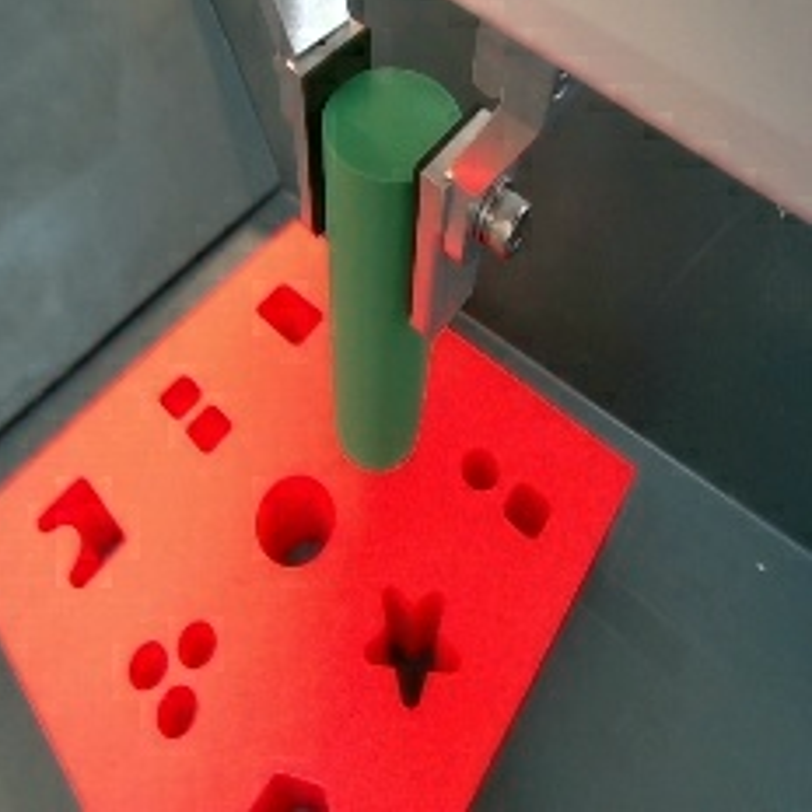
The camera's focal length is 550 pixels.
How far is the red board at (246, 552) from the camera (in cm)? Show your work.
True span ≈ 23.0 cm
Opposite edges: (72, 424), (497, 738)
Span in pixels = √((497 − 72)² + (738 − 424)²) = 528 px
Depth = focal length × true span / span in pixels = 550 × 23.0 / 528 = 24.0 cm
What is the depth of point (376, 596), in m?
0.228
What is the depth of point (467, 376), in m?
0.284
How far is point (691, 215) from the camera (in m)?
0.264
